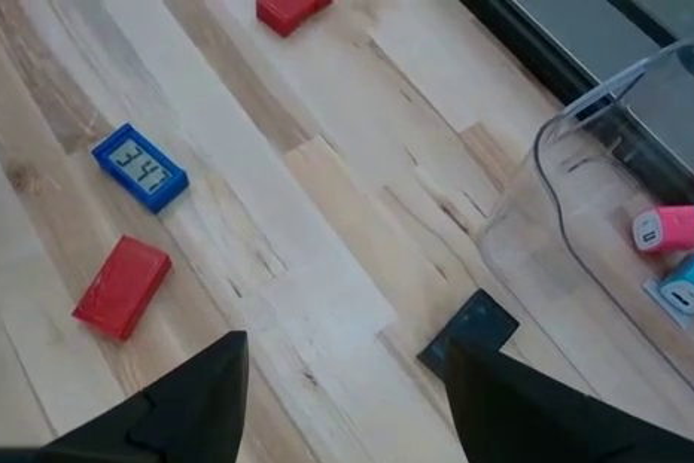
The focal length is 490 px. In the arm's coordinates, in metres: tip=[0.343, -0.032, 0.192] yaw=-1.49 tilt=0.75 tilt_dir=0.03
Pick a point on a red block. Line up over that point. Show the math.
Red block: pixel (121, 285)
Where the gripper would land: (304, 426)
Offset right in the image ~ -0.118 m
Offset up in the image ~ 0.085 m
Image right, in the arm's axes = (cos(yaw), sin(yaw)) = (cos(-1.49), sin(-1.49)) = (0.081, -0.997)
Image up, in the arm's axes = (-sin(yaw), cos(yaw)) = (0.997, 0.081)
Move = offset right * image right + offset up * image up = -0.118 * (0.081, -0.997) + 0.085 * (0.997, 0.081) = (0.075, 0.125) m
New position = tip + move = (0.343, -0.032) + (0.075, 0.125) = (0.418, 0.093) m
Distance to move = sqrt(0.075**2 + 0.125**2) = 0.146 m
Already lined up (within 0.02 m)? 0.146 >= 0.02, so no
